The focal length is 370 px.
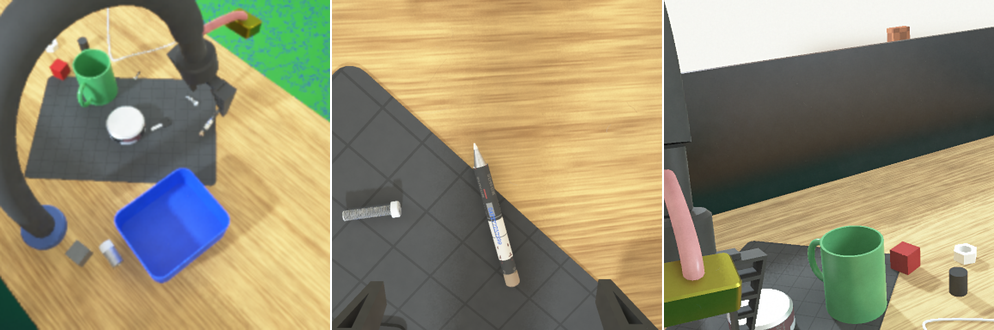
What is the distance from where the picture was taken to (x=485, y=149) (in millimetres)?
220

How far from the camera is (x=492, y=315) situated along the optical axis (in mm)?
237

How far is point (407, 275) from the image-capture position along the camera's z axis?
8.94 inches

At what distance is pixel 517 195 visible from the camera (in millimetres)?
227

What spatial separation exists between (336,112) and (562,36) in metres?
0.14

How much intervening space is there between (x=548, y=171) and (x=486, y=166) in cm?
4.1

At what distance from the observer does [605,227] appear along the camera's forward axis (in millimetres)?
236

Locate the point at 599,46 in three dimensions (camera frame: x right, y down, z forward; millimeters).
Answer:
(61, -70, 216)

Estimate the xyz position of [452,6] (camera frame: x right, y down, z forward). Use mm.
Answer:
(-25, -88, 204)

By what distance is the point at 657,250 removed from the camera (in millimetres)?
243

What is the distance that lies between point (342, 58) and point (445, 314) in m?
0.17

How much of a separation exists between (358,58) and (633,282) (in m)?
0.22

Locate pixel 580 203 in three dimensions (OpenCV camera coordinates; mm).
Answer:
(53, 25, 232)

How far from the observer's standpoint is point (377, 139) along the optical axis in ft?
0.69

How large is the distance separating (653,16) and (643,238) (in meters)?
0.14

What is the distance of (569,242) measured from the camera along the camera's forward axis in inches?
9.28

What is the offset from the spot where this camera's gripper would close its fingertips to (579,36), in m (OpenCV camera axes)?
(0.051, -0.127, 0.065)

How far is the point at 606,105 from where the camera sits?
0.22 metres

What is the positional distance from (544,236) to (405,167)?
96 millimetres
